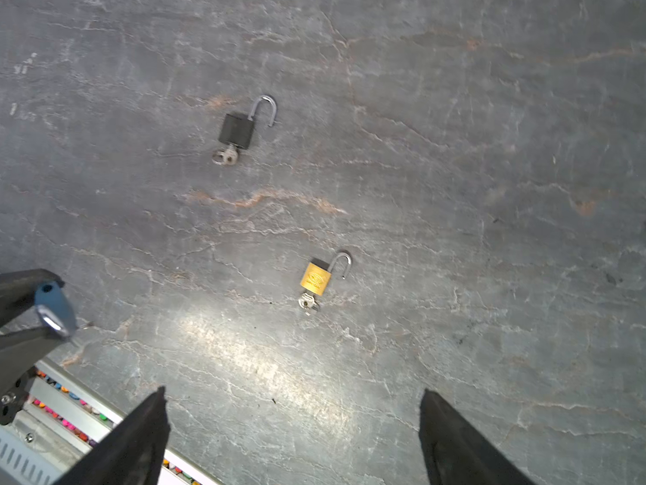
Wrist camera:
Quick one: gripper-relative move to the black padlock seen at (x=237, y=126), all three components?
left by 2.2in, up by 2.1in and forward by 10.6in
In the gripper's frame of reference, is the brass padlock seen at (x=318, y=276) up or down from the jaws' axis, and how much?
down by 2.9in
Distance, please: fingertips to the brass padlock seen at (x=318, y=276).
approximately 7.9in
